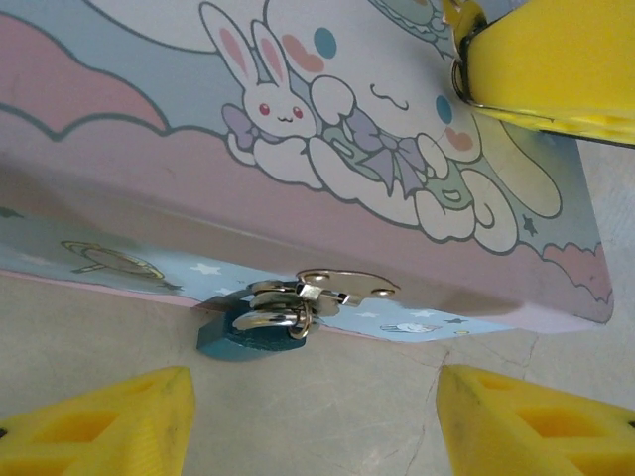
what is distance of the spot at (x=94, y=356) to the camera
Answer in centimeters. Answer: 10.6cm.
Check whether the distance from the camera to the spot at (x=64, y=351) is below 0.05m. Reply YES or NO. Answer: NO.
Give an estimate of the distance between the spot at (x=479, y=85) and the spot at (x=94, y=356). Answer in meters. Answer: 0.120m.
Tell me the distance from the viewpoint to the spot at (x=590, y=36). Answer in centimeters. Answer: 7.3cm.
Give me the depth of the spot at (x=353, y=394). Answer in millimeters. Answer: 143mm.
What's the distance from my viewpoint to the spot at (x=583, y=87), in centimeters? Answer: 7.6cm.
